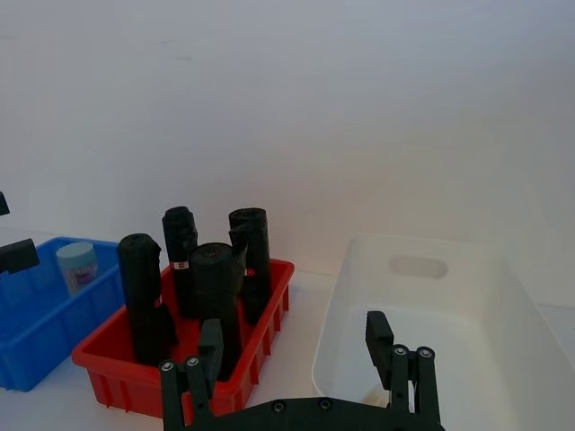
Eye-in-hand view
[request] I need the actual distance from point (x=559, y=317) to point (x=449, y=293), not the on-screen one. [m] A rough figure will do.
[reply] 0.17 metres or so.
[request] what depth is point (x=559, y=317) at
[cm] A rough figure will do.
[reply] Point (x=559, y=317) sits about 50 centimetres away.
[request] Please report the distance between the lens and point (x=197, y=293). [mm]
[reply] That's 348 millimetres.
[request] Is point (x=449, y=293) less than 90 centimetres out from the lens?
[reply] Yep.
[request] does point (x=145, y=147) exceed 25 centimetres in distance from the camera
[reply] Yep.
